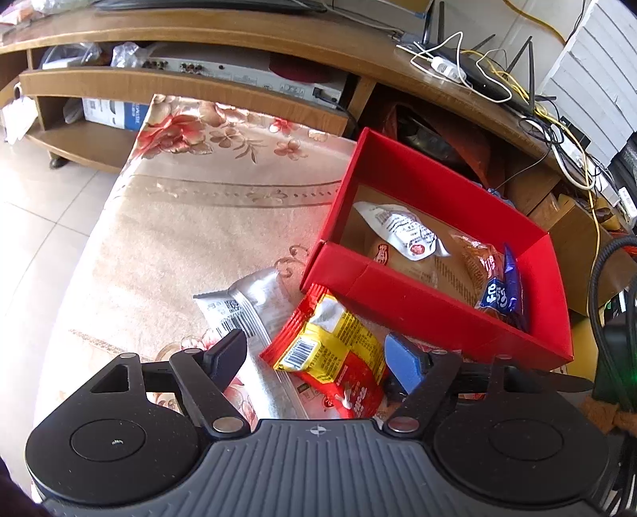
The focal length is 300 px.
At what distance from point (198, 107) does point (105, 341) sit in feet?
1.017

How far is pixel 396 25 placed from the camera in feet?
1.742

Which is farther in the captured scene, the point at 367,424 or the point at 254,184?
the point at 254,184

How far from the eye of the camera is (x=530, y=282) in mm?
316

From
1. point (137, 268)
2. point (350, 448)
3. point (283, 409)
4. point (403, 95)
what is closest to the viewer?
point (350, 448)

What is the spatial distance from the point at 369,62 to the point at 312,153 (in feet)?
0.450

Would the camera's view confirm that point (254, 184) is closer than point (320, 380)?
No

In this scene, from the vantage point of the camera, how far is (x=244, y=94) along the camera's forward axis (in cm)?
32.0

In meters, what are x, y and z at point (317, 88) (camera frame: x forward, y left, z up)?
(0.347, 0.000, 0.242)

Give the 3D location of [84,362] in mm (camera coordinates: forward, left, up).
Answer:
(158, 168, -68)

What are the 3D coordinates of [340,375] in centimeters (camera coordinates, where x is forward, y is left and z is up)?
(18.1, -1.4, -6.8)

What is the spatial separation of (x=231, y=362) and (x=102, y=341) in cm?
13.5

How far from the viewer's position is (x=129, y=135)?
475 mm

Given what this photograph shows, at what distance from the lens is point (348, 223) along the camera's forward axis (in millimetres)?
300

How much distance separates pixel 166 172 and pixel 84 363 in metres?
0.203

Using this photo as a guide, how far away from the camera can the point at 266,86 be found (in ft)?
1.127

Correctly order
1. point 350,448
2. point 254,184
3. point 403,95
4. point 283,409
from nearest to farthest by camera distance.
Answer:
point 350,448, point 283,409, point 254,184, point 403,95

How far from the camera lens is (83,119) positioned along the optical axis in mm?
466

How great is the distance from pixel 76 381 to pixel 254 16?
493 millimetres

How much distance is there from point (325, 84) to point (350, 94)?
0.053 meters

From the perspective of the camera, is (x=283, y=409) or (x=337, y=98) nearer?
(x=283, y=409)

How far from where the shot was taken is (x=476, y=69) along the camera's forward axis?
40.0 centimetres

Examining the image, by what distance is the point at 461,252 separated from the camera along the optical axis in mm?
305
